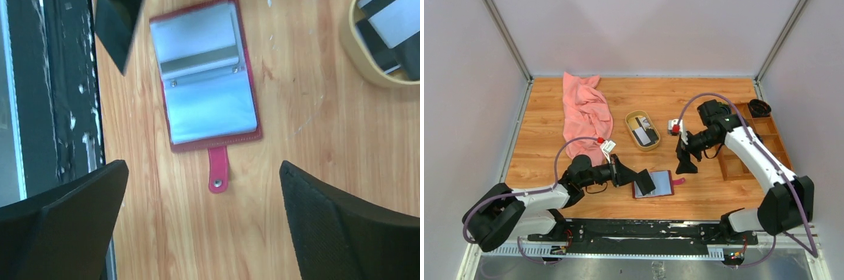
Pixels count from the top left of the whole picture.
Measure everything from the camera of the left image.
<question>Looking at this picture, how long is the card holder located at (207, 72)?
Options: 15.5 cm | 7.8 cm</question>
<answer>15.5 cm</answer>
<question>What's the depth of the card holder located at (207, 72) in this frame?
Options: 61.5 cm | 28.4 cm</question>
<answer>28.4 cm</answer>
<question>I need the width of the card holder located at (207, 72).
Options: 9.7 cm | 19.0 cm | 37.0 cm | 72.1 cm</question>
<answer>9.7 cm</answer>
